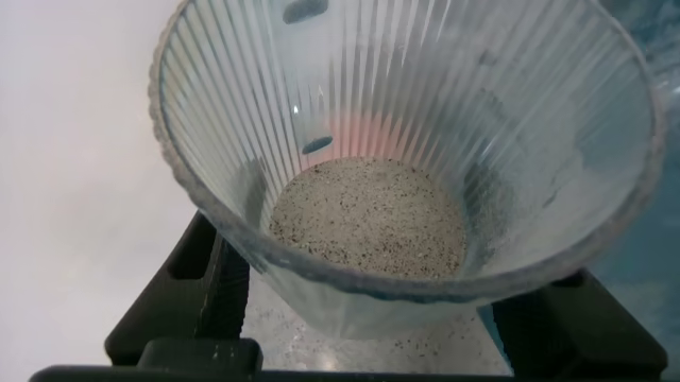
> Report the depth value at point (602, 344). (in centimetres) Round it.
7 cm
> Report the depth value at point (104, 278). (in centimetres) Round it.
39 cm
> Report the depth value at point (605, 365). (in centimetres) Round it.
6 cm
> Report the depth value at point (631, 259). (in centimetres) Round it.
20 cm
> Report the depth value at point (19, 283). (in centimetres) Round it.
34 cm
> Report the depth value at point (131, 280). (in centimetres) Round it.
42 cm
